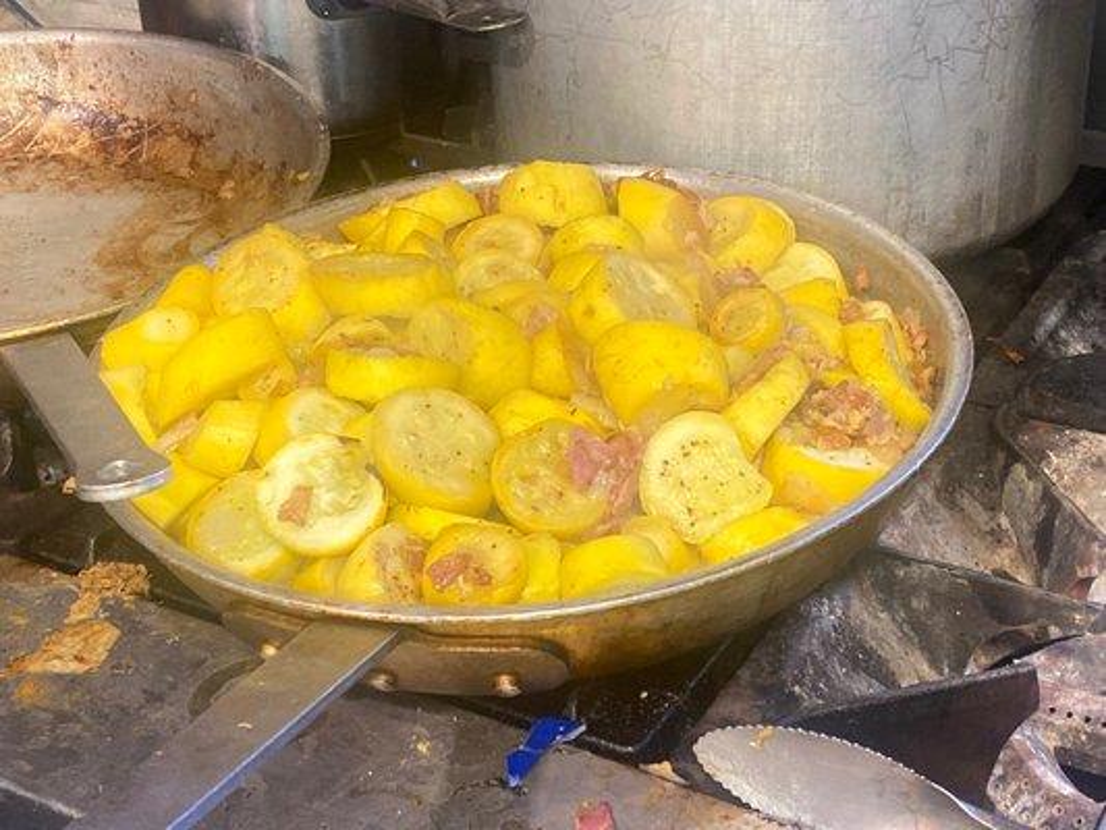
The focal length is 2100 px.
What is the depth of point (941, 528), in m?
1.03
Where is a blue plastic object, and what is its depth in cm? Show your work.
Location: (540, 745)
Endpoints: (507, 775), (577, 721)
Apparent span = sqrt((577 - 507)^2 + (775 - 721)^2) = 88 px
Actual span: about 3.5 cm
Depth = focal length * actual span / apparent span = 2100 * 3.5 / 88 = 83.5 cm
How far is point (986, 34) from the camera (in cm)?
104.4
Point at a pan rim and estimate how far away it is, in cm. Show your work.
Location: (671, 584)
Endpoints: (160, 559), (970, 328)
Apparent span = sqrt((970 - 160)^2 + (559 - 328)^2) = 842 px
Actual span: about 32.9 cm
Depth = focal length * actual span / apparent span = 2100 * 32.9 / 842 = 82.1 cm
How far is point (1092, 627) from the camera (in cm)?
88.1
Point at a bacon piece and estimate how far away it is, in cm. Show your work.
Location: (606, 469)
Endpoints: (586, 430), (621, 519)
Apparent span = sqrt((621 - 586)^2 + (519 - 430)^2) = 96 px
Actual span: about 3.9 cm
Depth = focal length * actual span / apparent span = 2100 * 3.9 / 96 = 85.3 cm
